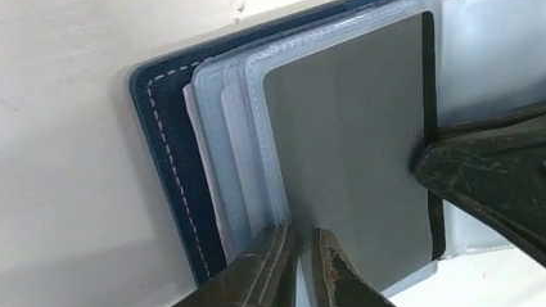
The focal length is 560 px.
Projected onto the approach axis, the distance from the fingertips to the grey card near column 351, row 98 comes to 26 mm.
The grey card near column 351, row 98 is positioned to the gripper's right.
